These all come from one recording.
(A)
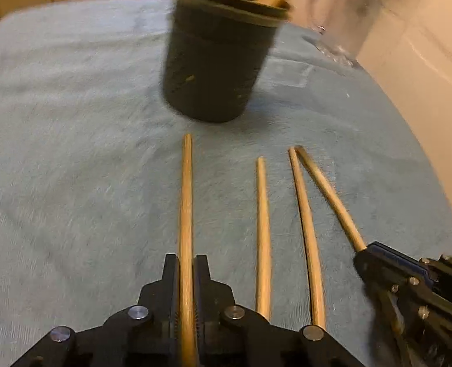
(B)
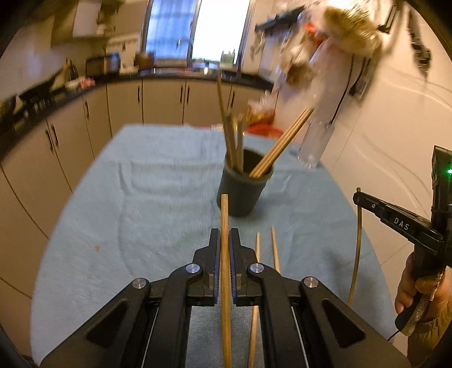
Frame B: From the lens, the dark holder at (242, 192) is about 0.271 meters away.
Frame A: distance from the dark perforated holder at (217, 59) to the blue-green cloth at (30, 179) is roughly 0.141 meters
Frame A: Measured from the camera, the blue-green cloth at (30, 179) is 0.125 meters away.
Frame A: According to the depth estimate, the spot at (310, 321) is 0.127 meters from the camera.
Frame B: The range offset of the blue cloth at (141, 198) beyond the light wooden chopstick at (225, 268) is 0.189 meters.
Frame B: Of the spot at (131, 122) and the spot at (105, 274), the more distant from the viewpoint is the spot at (131, 122).
